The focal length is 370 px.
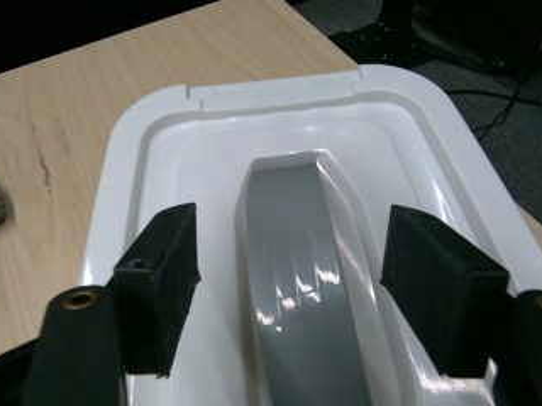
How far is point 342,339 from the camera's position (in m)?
0.090

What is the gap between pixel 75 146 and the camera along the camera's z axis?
35.3 centimetres

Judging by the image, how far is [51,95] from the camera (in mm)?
395

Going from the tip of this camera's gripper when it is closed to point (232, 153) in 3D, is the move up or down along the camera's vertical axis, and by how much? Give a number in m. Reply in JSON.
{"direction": "up", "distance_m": 0.030}

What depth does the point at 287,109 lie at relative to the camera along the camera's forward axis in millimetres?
187

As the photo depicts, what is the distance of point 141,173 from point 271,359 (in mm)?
108

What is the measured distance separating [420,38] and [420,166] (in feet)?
5.031

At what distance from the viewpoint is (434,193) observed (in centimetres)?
16.4

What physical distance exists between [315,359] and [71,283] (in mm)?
249

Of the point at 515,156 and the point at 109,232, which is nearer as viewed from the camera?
the point at 109,232

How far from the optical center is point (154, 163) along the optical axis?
0.170m

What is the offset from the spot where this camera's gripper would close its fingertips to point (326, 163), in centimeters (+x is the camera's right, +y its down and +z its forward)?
(2.1, -2.5, 6.1)

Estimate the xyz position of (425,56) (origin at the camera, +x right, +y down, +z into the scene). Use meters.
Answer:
(0.611, -0.580, 1.475)

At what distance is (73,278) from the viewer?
0.909 ft

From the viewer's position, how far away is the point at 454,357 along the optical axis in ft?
0.244

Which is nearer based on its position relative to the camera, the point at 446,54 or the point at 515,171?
the point at 515,171

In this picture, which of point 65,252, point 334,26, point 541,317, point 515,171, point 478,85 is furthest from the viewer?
point 334,26

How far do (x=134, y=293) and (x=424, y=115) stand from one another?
0.526 feet

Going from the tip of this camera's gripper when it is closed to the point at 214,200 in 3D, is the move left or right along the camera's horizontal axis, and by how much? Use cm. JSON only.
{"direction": "left", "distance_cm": 2.9}

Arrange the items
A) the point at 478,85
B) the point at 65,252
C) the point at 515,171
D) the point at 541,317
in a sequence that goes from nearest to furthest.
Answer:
the point at 541,317 < the point at 65,252 < the point at 515,171 < the point at 478,85

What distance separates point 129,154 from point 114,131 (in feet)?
0.060

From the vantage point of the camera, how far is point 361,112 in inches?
7.49

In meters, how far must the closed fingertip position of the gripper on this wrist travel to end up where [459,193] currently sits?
0.088

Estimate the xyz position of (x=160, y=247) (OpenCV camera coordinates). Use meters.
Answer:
(-0.023, 0.009, 0.074)

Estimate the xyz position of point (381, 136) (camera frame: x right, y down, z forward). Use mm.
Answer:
(54, -33, 183)

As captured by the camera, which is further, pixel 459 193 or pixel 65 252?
pixel 65 252

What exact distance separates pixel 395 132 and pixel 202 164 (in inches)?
3.75
